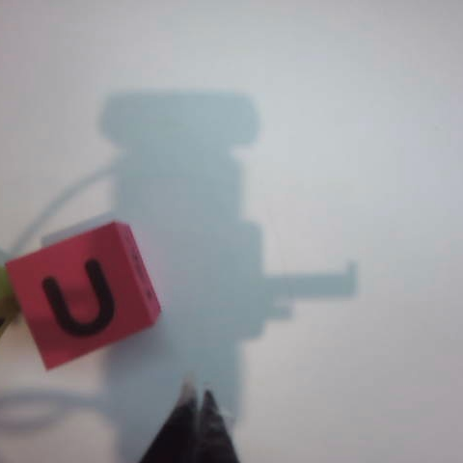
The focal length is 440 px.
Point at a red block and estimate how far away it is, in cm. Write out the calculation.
Position in the image: (85, 294)
Edges: (64, 240), (106, 344)
Size in pixels = sqrt((106 - 64)**2 + (344 - 240)**2) = 112 px
True size ~ 5.0 cm
Distance from the camera = focal length * true size / size in pixels = 440 * 5.0 / 112 = 19.6 cm
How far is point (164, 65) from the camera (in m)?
0.257
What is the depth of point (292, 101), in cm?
26.5
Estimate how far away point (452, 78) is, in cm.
27.7
